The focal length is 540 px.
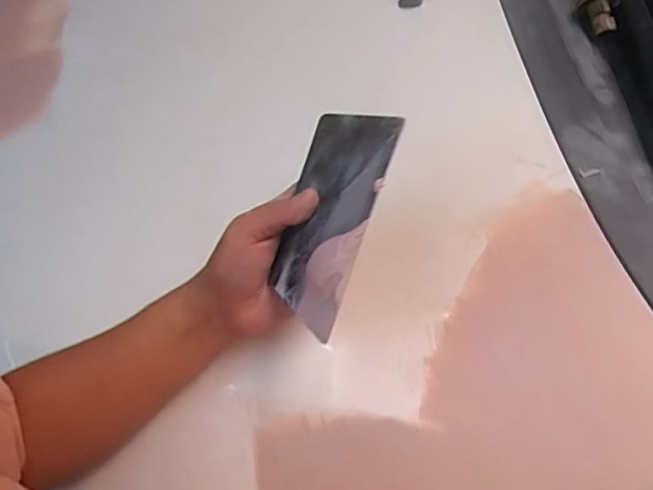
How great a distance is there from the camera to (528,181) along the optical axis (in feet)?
1.451

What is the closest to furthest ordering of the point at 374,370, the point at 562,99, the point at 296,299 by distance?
the point at 296,299, the point at 374,370, the point at 562,99

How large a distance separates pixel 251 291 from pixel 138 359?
113 millimetres

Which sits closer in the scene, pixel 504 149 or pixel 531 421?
pixel 531 421

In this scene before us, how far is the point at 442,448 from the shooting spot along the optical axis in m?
0.394

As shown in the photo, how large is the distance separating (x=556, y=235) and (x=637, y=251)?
0.195ft

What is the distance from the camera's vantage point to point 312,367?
1.443ft

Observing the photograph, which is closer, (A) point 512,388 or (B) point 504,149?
(A) point 512,388

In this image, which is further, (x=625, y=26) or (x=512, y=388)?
(x=625, y=26)

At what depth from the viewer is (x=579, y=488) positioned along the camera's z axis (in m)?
0.360

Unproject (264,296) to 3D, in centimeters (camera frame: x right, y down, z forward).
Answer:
(-4.6, 3.8, 40.5)

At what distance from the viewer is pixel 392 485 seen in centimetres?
40.0

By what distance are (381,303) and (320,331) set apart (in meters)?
0.106

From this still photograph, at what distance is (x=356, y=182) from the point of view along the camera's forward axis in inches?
13.37

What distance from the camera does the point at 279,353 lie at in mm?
453

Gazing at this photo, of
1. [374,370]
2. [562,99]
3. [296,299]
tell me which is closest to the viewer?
[296,299]

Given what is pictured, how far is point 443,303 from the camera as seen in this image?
0.425 m

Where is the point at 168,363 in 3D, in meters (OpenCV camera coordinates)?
(-0.125, 0.094, 0.438)

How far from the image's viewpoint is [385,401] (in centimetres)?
41.2

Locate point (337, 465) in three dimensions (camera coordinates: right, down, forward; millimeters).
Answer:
(9, 171, 418)

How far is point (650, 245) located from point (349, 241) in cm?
24.2

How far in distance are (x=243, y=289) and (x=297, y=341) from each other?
7.7 cm

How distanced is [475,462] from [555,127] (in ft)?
0.940
